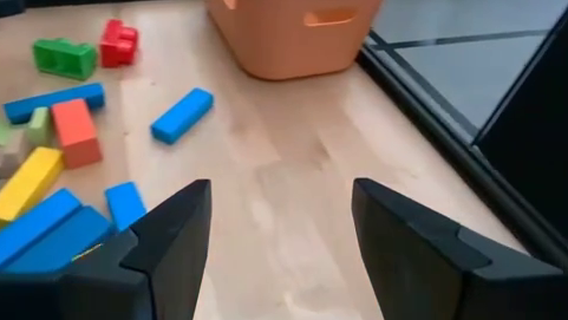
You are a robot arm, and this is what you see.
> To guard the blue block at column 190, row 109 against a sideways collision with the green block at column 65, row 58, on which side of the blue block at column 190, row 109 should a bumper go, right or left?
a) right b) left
b
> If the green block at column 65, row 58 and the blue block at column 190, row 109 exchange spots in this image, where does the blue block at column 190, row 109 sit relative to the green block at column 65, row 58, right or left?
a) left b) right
a
